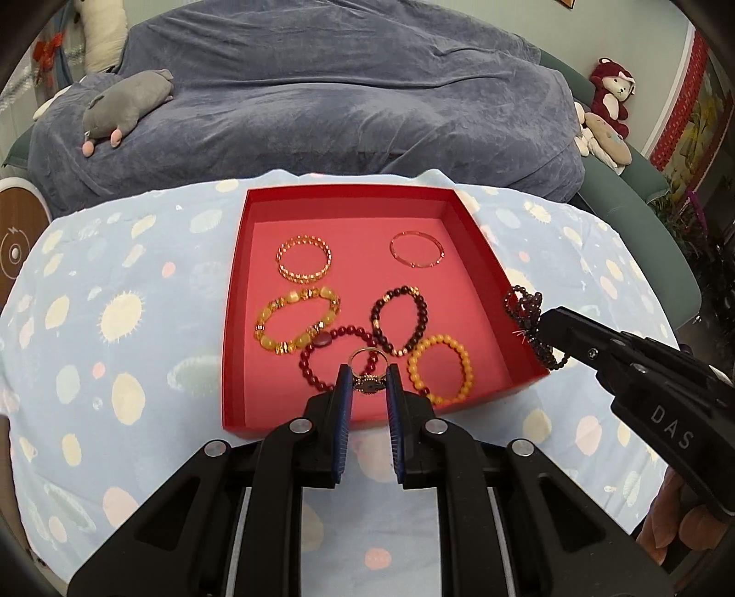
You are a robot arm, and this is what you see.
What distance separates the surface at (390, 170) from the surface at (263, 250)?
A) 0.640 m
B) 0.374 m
A
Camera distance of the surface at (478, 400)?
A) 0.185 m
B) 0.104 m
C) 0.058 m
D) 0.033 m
A
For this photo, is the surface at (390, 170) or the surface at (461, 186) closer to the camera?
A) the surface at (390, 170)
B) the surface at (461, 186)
B
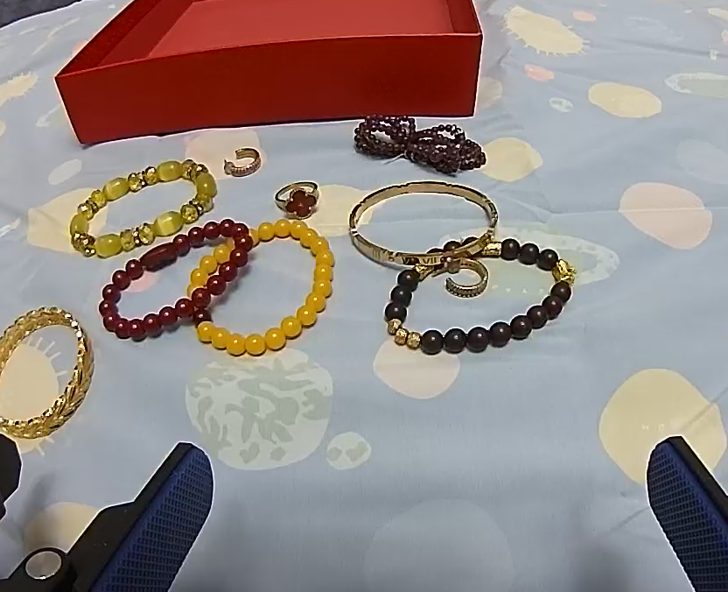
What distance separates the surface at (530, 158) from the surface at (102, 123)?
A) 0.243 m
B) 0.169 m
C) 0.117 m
A
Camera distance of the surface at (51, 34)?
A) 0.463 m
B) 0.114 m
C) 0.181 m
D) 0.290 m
A
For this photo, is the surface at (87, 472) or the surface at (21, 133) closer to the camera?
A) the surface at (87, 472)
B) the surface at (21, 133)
A
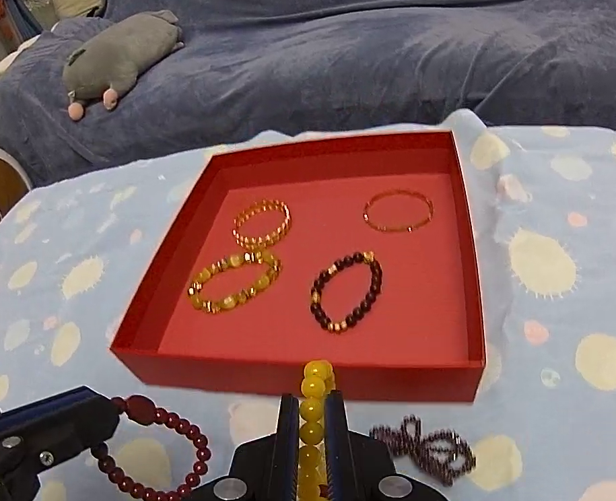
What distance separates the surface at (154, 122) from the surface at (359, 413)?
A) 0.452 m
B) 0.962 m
B
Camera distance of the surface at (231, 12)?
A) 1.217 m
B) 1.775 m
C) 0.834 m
A
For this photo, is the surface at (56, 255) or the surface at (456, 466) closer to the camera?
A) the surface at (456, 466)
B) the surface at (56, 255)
A
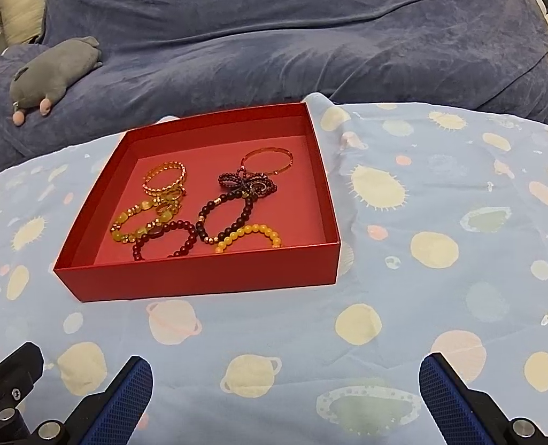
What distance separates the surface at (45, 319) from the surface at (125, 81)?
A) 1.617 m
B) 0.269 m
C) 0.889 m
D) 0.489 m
C
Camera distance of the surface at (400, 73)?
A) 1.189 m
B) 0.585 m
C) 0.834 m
C
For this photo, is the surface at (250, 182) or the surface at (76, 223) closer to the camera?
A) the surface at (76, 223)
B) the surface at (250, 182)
A
